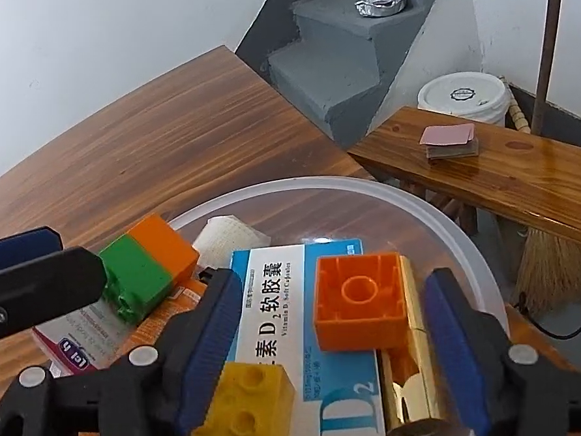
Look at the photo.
Question: If the orange brick at (360, 303) slid into the yellow brick at (246, 404), which way would the yellow brick at (246, 404) get knocked from the camera's view, right or left?
Answer: left

Question: Suppose a pointer is wrongly resting on the yellow brick at (246, 404) instead of the gold tube. To fix it, should it slide right or left in the picture?
Answer: right

Question: To push the gold tube off the farther of the photo's left and right edges, which side of it do I poke, left or right?
Answer: right

